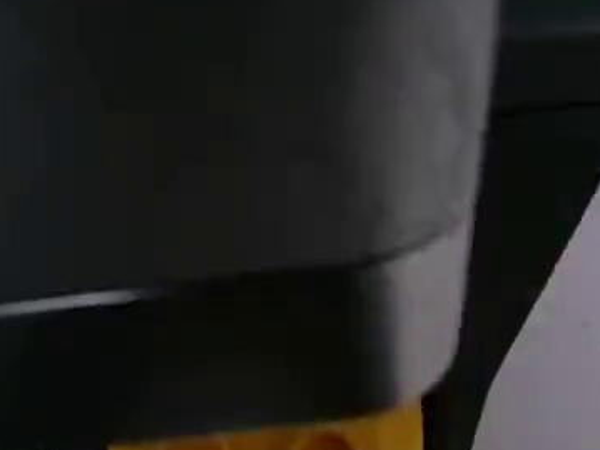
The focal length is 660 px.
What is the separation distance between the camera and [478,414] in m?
0.114

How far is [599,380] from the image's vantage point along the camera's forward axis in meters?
0.144

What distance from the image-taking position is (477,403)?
0.112 metres

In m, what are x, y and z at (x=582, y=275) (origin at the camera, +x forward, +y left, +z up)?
(0.152, -0.064, -0.012)

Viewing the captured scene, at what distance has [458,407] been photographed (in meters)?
0.111

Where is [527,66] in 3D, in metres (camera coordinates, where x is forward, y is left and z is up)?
(0.083, -0.028, 0.019)

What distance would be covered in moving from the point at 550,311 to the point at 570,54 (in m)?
0.080

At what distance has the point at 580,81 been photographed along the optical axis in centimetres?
8.5

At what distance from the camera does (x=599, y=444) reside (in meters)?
0.139

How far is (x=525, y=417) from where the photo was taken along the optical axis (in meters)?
0.141

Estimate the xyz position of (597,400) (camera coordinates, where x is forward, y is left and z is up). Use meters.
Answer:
(0.143, -0.065, -0.038)

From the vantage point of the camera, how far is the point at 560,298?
5.92 inches

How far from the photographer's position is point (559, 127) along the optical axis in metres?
0.086

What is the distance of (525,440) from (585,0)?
0.119m
